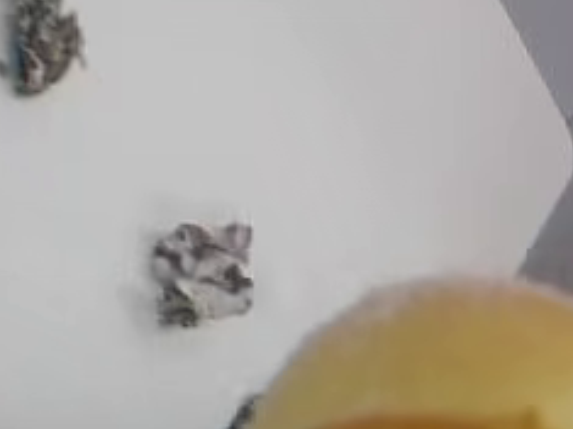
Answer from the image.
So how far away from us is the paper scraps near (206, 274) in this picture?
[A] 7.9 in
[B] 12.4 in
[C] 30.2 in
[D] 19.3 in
[D] 19.3 in
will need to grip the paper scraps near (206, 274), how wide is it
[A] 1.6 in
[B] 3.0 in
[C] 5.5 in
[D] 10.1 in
[A] 1.6 in
